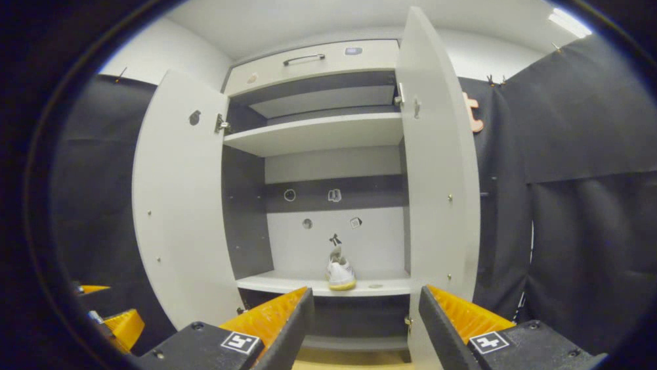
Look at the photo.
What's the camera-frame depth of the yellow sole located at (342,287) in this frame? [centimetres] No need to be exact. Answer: about 45 cm
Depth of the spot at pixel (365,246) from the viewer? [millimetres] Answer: about 687 mm
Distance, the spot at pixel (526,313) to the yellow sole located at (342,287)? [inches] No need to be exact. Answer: about 47 in
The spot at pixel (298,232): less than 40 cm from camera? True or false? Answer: false
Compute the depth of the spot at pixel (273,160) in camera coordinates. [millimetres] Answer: about 789 mm
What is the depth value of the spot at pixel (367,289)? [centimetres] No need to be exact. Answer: about 45 cm
